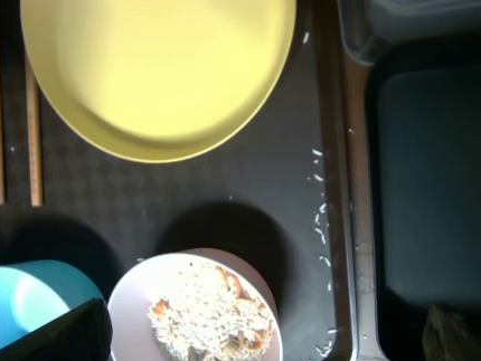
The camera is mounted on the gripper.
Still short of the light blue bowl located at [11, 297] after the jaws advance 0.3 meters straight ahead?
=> no
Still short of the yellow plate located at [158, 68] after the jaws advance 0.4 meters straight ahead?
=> no
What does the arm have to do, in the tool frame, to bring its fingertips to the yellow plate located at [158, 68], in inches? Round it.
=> Move 3 inches to the left, 2 inches up and 8 inches forward.
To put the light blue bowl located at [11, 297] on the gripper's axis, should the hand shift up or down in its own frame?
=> You'd move down.
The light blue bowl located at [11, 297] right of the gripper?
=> no
